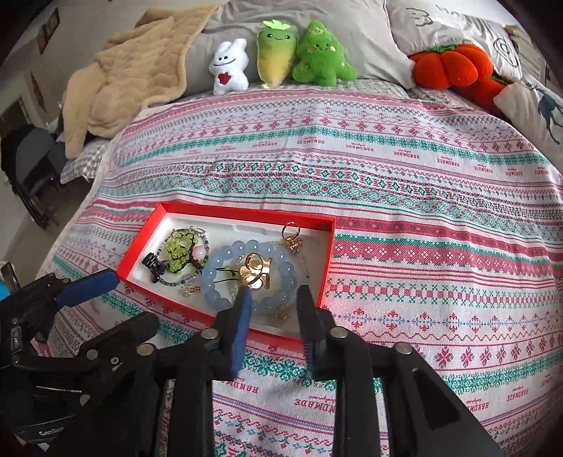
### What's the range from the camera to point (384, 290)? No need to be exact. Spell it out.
One hundred sixty-five millimetres

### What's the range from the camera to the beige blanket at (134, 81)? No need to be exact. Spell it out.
Five hundred sixty-seven millimetres

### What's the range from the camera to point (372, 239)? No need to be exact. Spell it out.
One hundred ninety-seven millimetres

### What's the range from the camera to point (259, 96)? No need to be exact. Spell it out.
Three hundred seventy millimetres

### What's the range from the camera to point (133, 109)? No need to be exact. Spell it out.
Six hundred twelve millimetres

